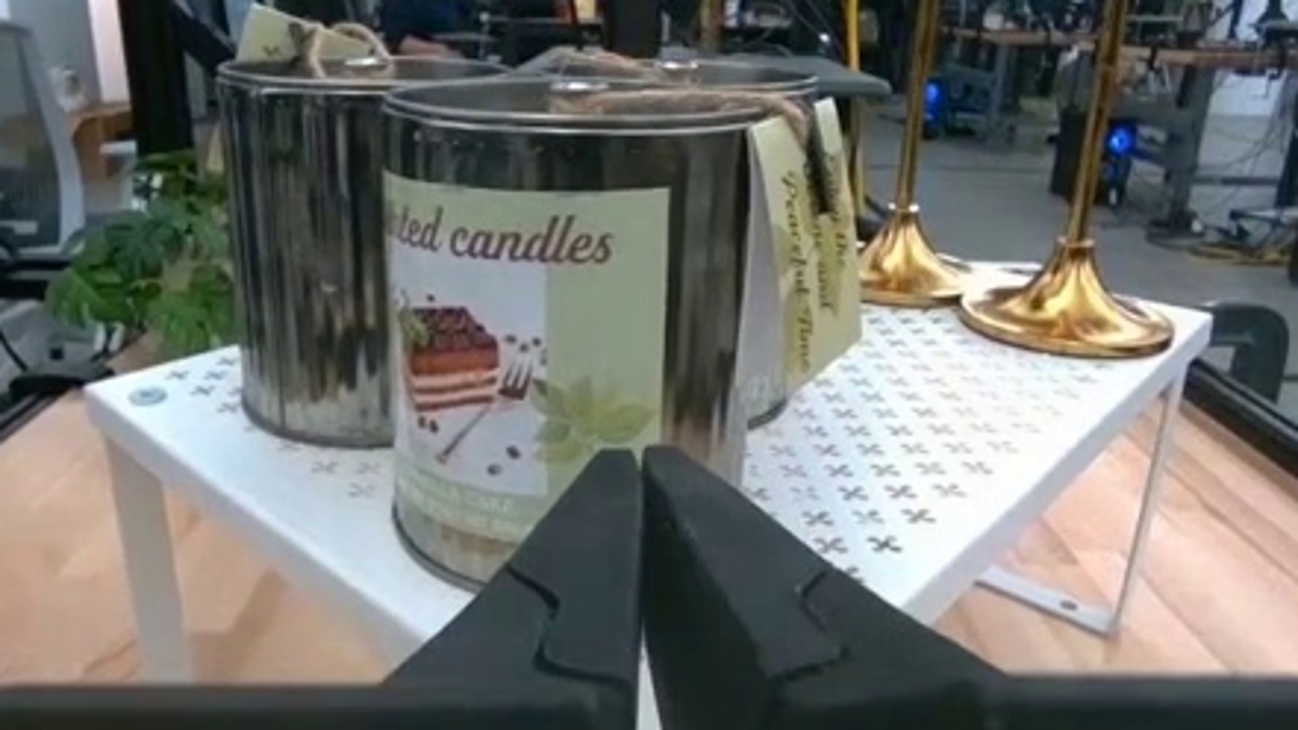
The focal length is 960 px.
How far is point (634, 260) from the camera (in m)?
0.156
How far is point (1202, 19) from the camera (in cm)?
412.7
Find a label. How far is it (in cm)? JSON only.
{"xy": [531, 272], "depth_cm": 15.6}
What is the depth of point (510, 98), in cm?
16.4
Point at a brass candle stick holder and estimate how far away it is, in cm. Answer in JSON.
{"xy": [1061, 316], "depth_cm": 31.6}
